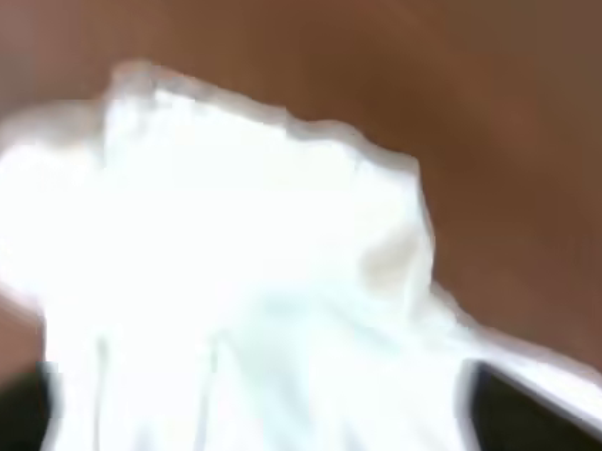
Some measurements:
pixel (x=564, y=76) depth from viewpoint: 37.2 centimetres
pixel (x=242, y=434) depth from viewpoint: 21.1 centimetres
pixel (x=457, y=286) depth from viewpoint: 30.0 centimetres
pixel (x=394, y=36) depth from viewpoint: 30.6 centimetres
